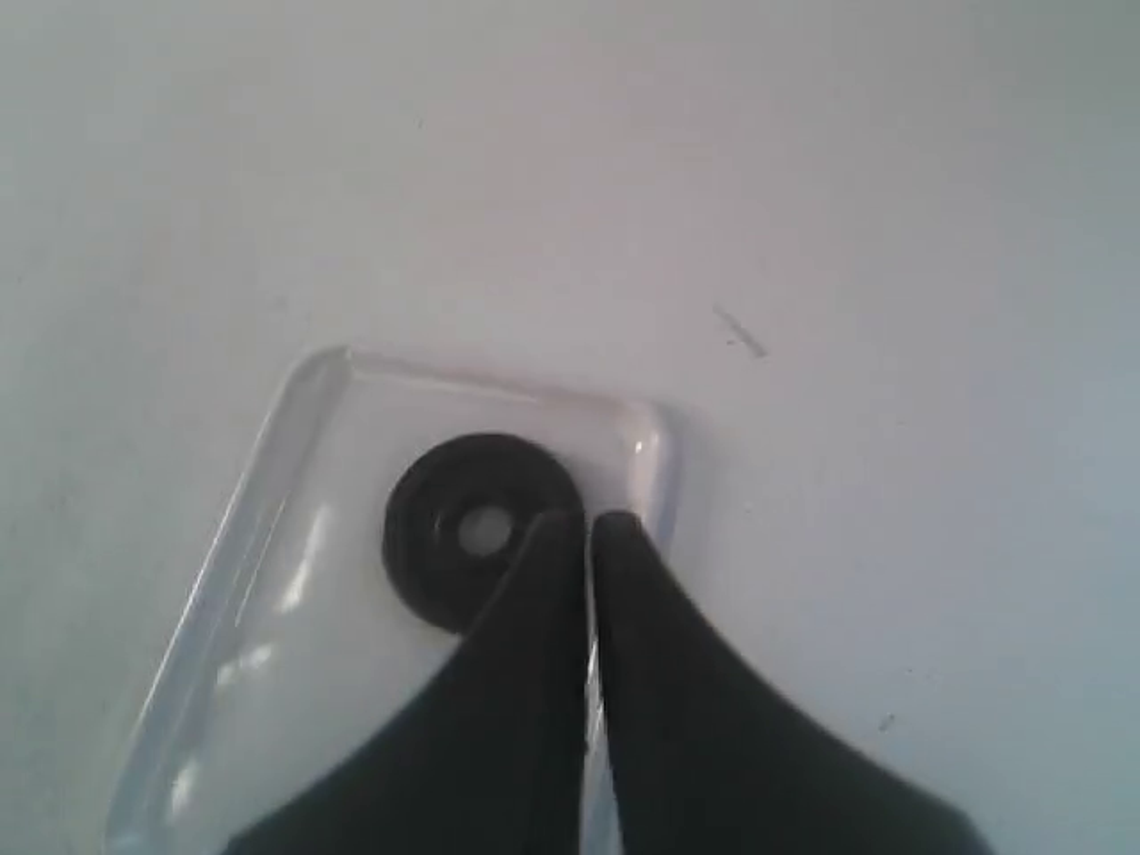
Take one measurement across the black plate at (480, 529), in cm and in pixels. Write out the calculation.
Physical span: about 9.3 cm
Edge pixels: (397, 590), (539, 445)
Span in pixels = sqrt((539 - 397)^2 + (590 - 445)^2) = 203 px
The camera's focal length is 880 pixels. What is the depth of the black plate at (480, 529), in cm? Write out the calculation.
Distance from the camera = focal length * physical span / span in pixels = 880 * 9.3 / 203 = 40.3 cm
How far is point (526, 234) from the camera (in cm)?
49.0
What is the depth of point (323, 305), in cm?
47.8
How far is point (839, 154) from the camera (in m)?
0.497
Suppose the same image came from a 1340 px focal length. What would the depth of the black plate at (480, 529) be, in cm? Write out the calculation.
Distance from the camera = focal length * physical span / span in pixels = 1340 * 9.3 / 203 = 61.4 cm
